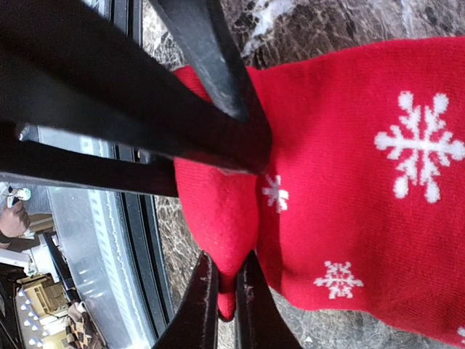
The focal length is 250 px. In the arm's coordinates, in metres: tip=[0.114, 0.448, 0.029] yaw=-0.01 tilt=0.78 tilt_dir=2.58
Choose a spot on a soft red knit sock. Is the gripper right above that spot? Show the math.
Soft red knit sock: pixel (352, 218)
Where the gripper would land: (228, 263)
Offset right in the picture ≈ 0.035 m
Offset up in the picture ≈ 0.023 m
Picture right, in the arm's axes = (cos(yaw), sin(yaw)) = (cos(-0.01), sin(-0.01)) = (1.000, -0.010)
Picture up, in the arm's axes = (-sin(yaw), cos(yaw)) = (0.010, 1.000)
Move = offset right · picture right + offset up · picture up = 0.035 · (1.000, -0.010) + 0.023 · (0.010, 1.000) = (0.035, 0.023) m
Target = tip + move = (0.114, 0.448) + (0.035, 0.023) = (0.149, 0.471) m
Length of the move = √(0.035² + 0.023²) = 0.042 m
Lined up (within 0.02 m)? 0.042 ≥ 0.02, so no
